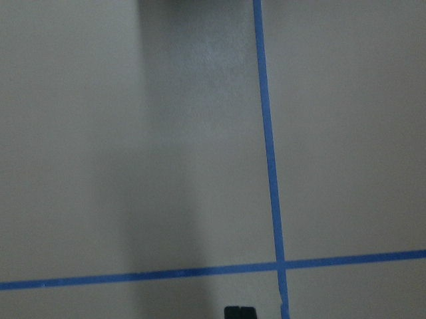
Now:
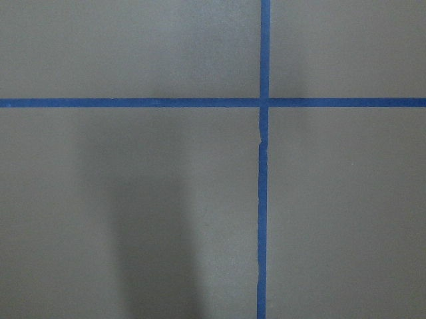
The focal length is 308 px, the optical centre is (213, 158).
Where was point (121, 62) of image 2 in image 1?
[146, 238]
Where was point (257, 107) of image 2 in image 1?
[275, 271]
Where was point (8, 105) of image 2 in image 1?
[43, 285]
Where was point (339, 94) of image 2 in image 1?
[350, 253]
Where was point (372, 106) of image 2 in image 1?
[382, 262]
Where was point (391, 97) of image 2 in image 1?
[398, 252]
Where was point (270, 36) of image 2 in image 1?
[280, 205]
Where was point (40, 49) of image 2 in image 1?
[71, 231]
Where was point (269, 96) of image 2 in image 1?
[285, 259]
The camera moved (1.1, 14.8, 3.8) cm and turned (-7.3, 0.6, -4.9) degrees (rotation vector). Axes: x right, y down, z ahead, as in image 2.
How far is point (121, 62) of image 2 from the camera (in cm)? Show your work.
Same point in image 1: (146, 238)
Lens distortion: small
Without the rotation = (146, 238) rotated by (7.3, -0.6, 4.9) degrees = (139, 191)
Shift in y = 191 - 62 = 129 px
Pixels from centre = 191 - 158 = 33 px
Depth = (focal length * move down - pixels from centre * move ahead) / shift = (308 * 14.8 - 33 * 3.8) / 129 = (4558.4 - 125.4) / 129 = 4433 / 129 = 34.4 cm
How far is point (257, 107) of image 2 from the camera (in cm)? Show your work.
Same point in image 1: (275, 271)
Lens distortion: small
Without the rotation = (275, 271) rotated by (7.3, -0.6, 4.9) degrees = (262, 233)
Shift in y = 233 - 107 = 126 px
Pixels from centre = 233 - 158 = 75 px
Depth = (focal length * move down - pixels from centre * move ahead) / shift = (308 * 14.8 - 75 * 3.8) / 126 = (4558.4 - 285) / 126 = 4273.4 / 126 = 33.9 cm
